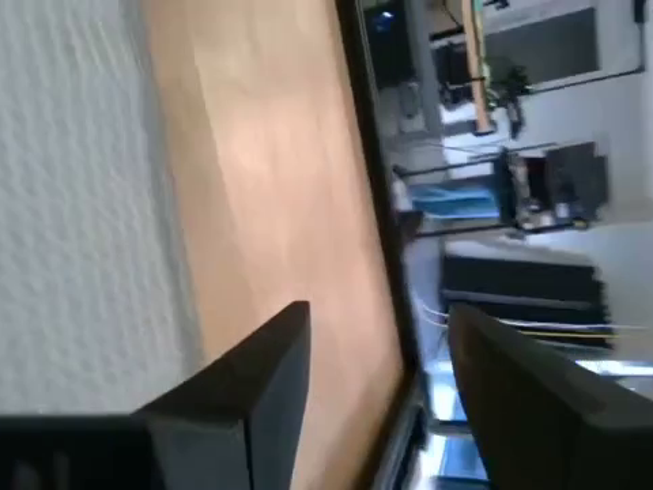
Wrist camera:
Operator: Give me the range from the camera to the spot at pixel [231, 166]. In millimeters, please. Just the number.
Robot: 248
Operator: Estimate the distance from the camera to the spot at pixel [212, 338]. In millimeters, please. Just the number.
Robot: 218
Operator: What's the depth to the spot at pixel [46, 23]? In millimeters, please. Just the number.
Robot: 157
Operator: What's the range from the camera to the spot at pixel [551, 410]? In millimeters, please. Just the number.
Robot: 63
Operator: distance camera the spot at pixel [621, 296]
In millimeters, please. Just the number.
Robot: 3929
